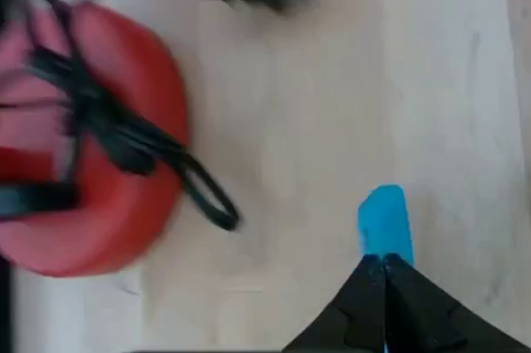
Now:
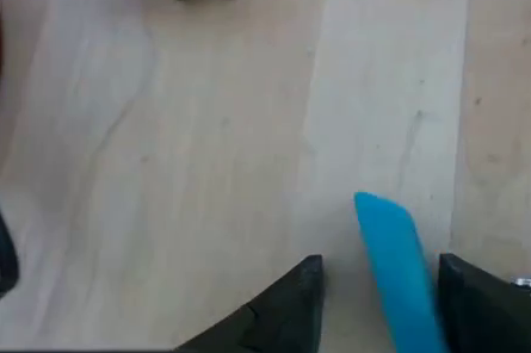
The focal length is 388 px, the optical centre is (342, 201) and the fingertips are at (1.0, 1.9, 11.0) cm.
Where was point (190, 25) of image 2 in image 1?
[292, 31]
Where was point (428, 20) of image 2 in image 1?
out of view
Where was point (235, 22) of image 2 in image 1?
[323, 19]
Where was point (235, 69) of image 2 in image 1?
[331, 52]
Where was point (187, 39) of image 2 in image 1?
[293, 41]
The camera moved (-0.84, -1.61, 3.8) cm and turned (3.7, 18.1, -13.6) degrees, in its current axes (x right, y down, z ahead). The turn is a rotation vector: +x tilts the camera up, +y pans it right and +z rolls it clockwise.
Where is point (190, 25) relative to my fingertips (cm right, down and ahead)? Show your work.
Match in image 1: (292, 31)
Lens distortion: small, but the point shifts too little to triangulate reliably
Estimated depth ~ 11.6 cm
Right of the camera = (x - centre x) * depth / focal length = (190 - 342) * 11.6 / 388 = -4.5 cm
Down from the camera = (y - centre y) * depth / focal length = (25 - 201) * 11.6 / 388 = -5.3 cm
From the fingertips = (right, down, depth) - fingertips = (-4.5, -5.3, 11.6) - (1.0, 1.9, 11.0) = (-5.5, -7.2, 0.6) cm
If I closed now, would that point be between the fingertips? no
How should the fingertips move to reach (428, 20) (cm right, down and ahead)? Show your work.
Match in image 1: out of view, so can't triangulate
Estimated depth ~ 11.3 cm
Right of the camera = (x - centre x) * depth / focal length = (428 - 342) * 11.3 / 388 = 2.5 cm
Down from the camera = (y - centre y) * depth / focal length = (20 - 201) * 11.3 / 388 = -5.3 cm
From the fingertips = (right, down, depth) - fingertips = (2.5, -5.3, 11.3) - (1.0, 1.9, 11.0) = (1.5, -7.2, 0.3) cm
If I closed now, would that point be between the fingertips? no
